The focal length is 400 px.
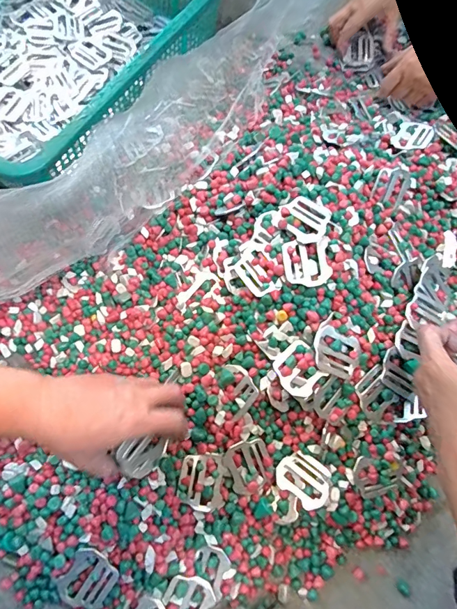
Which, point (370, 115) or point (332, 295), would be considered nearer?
point (332, 295)

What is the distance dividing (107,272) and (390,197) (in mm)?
365

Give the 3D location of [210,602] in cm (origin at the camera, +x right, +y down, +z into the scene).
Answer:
(-1.9, 30.0, 40.6)

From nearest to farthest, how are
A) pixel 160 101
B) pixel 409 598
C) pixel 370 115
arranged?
pixel 409 598 → pixel 160 101 → pixel 370 115

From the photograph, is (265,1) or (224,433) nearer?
(224,433)

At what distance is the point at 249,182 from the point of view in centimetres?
47.5

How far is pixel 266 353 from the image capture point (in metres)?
0.44

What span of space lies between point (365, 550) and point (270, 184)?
423mm

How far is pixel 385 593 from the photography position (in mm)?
429

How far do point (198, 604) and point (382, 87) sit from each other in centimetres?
73.1

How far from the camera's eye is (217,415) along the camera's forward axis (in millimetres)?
429

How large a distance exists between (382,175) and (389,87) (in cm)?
23.1

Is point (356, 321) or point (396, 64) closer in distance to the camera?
point (356, 321)

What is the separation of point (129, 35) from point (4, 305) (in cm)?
48.0

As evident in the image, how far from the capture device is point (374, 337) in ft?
1.49

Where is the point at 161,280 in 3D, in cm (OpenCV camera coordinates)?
(-8.0, -2.9, 48.6)

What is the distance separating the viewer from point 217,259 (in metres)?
0.48

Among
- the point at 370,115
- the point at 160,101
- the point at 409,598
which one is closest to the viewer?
the point at 409,598

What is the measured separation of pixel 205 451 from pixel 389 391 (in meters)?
0.21

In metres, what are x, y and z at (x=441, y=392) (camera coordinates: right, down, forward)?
(0.181, 0.075, 0.343)

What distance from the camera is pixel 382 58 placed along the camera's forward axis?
2.268 feet

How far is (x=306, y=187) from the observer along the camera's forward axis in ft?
1.56

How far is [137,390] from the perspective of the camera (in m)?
0.37
